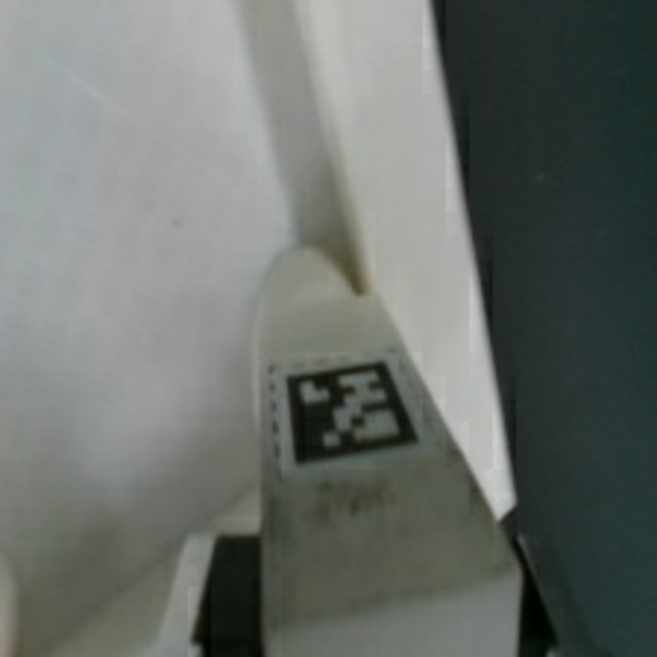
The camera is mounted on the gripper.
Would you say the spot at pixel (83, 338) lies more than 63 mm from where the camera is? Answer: yes
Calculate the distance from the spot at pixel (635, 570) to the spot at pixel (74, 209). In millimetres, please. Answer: roughly 221 mm
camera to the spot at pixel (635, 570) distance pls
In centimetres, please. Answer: roughly 19 cm
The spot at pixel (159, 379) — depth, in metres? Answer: roughly 0.14 m
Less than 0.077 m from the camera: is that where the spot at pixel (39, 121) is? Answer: no
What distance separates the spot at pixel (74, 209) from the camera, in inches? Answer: roughly 5 in
